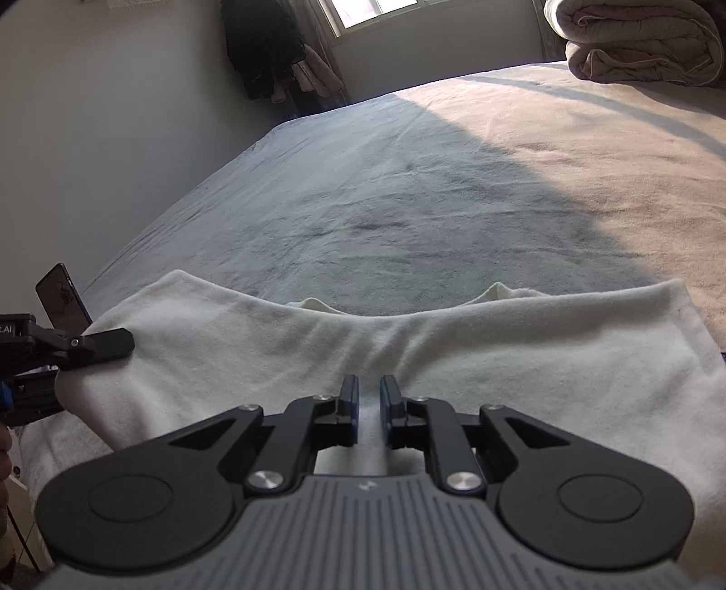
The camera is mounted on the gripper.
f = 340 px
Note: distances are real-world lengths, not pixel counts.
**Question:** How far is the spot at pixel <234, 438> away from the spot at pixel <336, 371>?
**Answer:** 9.0 centimetres

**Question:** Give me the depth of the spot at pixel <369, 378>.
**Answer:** 15.2 centimetres

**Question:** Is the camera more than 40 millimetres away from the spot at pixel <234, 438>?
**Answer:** Yep

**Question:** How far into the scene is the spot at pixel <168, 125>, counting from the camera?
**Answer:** 156.7 centimetres

